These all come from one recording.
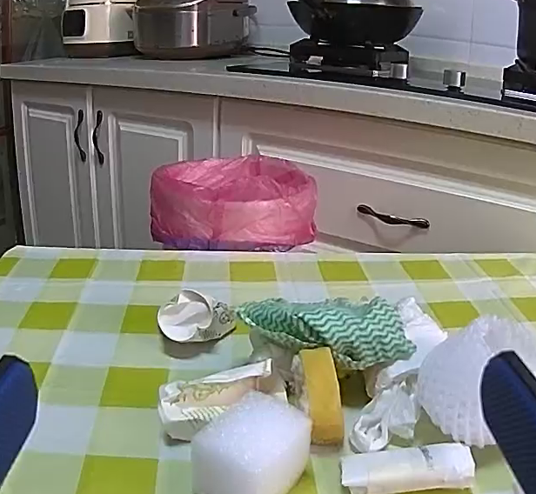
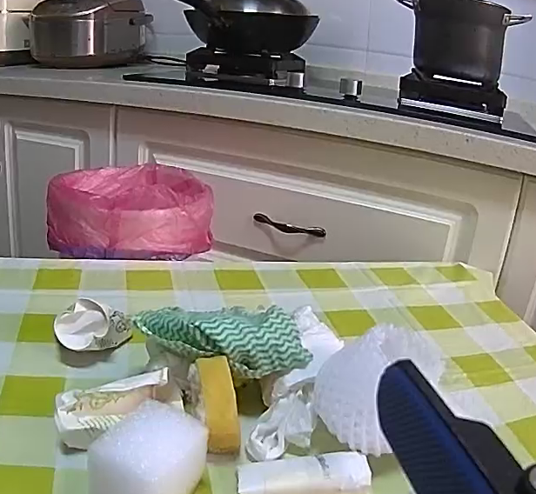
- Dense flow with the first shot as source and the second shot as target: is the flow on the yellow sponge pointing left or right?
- Left
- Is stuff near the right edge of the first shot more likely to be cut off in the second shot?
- No
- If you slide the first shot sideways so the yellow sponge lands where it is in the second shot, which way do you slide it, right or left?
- Left
